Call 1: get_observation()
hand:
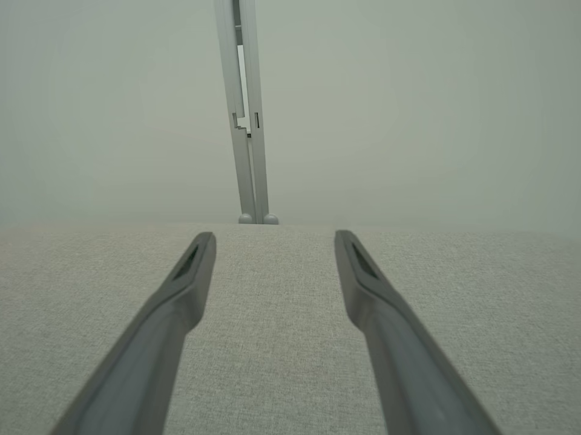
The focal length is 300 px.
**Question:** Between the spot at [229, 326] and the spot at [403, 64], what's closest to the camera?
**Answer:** the spot at [229, 326]

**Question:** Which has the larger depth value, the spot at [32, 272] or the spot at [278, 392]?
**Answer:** the spot at [32, 272]

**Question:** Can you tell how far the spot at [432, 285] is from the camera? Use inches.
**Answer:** 12.9in

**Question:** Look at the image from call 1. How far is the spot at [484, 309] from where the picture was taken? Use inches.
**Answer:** 11.6in

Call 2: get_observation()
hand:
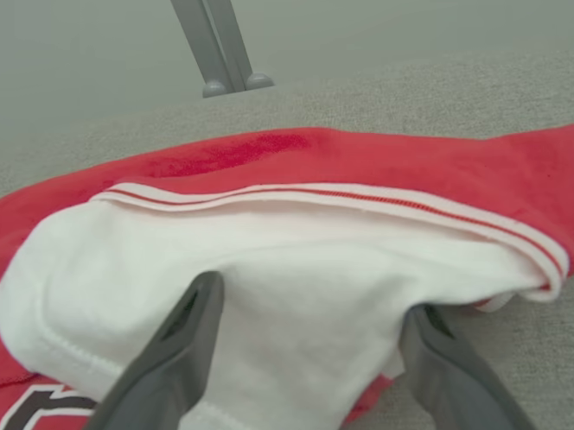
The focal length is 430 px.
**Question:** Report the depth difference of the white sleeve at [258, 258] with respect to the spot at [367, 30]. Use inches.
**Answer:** -18.6in

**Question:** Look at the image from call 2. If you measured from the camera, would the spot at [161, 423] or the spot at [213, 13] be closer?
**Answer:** the spot at [161, 423]

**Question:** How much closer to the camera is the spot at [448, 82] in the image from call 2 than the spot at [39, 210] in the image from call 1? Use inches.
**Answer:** 23.2in

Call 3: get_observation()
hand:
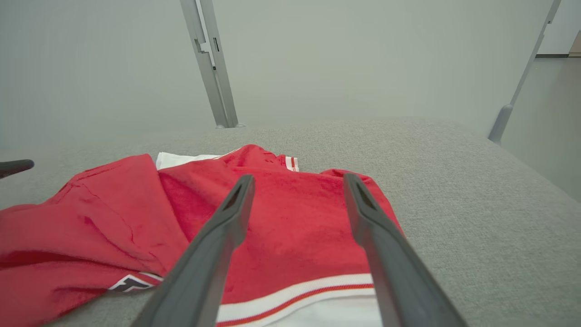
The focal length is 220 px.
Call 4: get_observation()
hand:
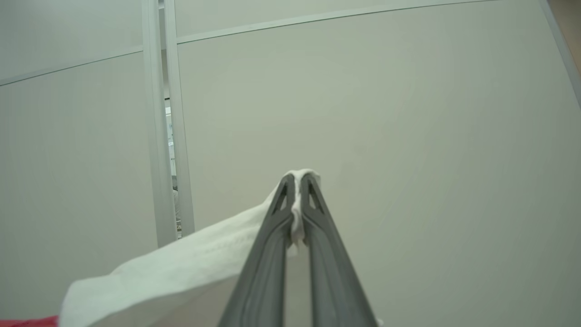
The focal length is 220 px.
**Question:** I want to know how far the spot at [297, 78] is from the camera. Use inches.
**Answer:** 20.7in

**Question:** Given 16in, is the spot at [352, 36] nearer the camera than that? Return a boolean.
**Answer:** false

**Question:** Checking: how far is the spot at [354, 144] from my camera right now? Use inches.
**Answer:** 19.8in

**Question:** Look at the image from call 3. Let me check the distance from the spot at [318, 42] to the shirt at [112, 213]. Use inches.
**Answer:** 24.5in

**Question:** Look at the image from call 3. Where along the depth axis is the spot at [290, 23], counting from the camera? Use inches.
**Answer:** 23.6in

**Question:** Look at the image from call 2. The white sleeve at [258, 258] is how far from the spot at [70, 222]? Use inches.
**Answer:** 2.9in

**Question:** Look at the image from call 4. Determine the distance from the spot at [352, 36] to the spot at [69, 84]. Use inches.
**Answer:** 28.6in

